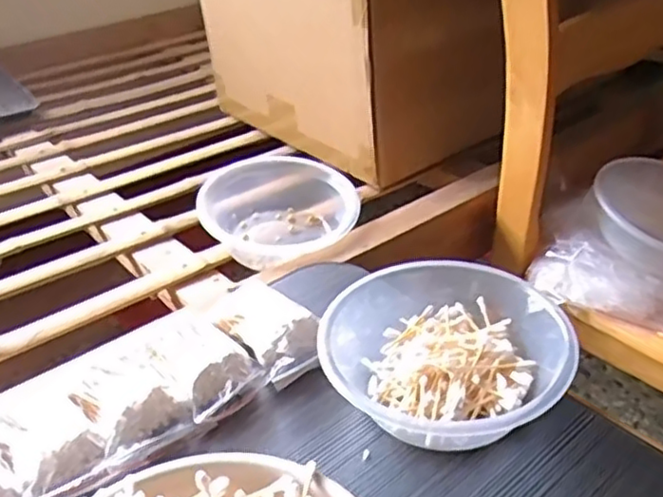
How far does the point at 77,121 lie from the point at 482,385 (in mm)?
831

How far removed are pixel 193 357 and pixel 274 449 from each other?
3.56 inches

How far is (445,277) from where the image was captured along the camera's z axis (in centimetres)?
52.0

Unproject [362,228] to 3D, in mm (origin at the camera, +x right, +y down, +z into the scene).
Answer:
(32, -21, 708)

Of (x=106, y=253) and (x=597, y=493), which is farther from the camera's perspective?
(x=106, y=253)

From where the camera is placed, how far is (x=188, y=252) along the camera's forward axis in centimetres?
76.0

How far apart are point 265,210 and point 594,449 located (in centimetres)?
48.3

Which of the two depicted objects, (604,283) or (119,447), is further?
(604,283)

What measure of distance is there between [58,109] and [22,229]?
1.166 ft

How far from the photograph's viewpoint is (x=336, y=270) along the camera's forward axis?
617 millimetres

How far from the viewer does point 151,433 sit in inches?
18.26

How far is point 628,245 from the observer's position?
0.66m

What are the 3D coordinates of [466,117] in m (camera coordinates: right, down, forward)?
(0.197, -0.191, 0.985)

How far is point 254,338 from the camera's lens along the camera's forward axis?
518 mm

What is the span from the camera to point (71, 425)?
45.0 cm

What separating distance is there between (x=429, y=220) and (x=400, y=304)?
0.19 meters

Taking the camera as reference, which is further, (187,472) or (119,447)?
(119,447)

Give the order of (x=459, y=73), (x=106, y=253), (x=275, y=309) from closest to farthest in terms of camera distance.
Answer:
(x=275, y=309), (x=106, y=253), (x=459, y=73)

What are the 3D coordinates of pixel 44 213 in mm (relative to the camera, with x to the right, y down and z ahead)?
(-354, -43, 848)

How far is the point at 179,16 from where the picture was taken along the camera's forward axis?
1.47m

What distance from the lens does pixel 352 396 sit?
0.42 metres

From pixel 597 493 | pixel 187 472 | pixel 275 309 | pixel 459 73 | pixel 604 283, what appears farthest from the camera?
pixel 459 73

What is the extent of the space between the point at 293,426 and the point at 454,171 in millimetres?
510
